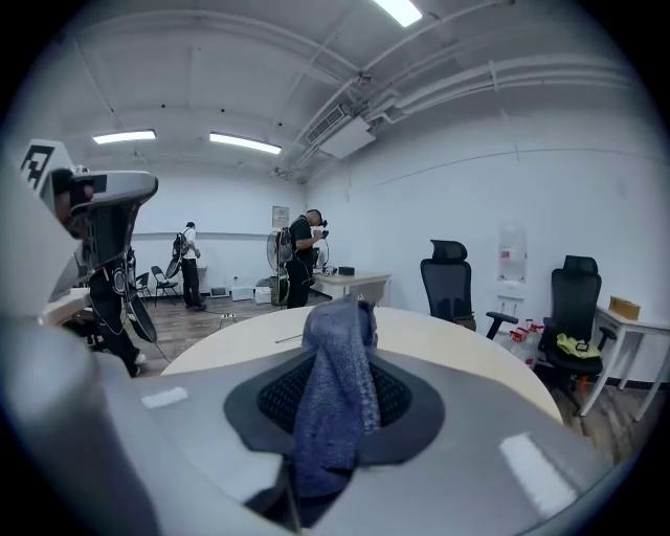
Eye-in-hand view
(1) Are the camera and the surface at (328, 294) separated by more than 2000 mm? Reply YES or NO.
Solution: YES.
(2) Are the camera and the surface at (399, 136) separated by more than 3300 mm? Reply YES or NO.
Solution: NO.
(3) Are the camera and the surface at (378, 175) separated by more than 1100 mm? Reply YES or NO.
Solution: YES.
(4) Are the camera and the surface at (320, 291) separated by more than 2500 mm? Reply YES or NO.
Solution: YES.
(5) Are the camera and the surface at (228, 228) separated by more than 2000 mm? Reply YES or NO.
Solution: YES.
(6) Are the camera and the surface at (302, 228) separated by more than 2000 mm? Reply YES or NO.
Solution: NO.
